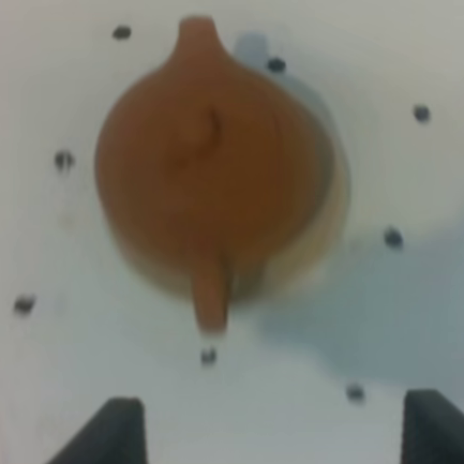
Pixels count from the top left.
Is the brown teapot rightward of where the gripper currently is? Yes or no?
No.

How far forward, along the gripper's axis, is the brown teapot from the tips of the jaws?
123 mm.

